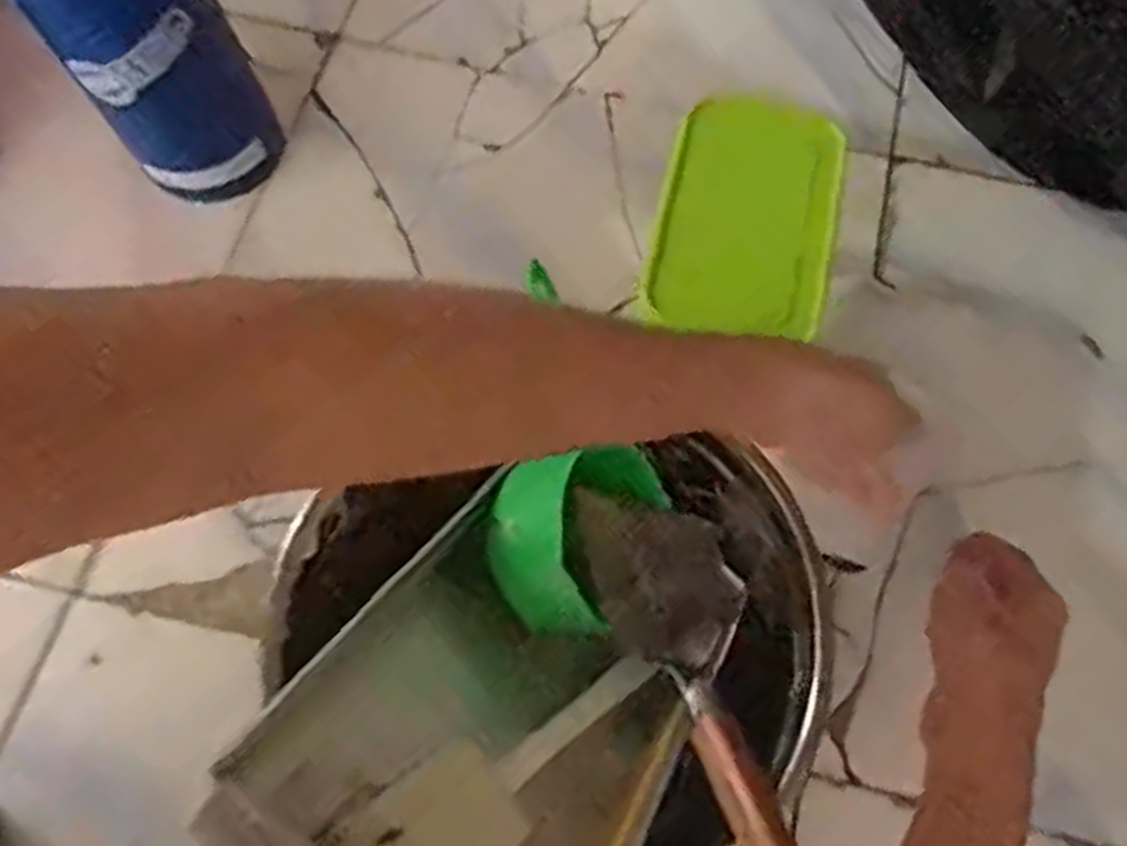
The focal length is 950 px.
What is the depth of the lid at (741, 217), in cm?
51.2
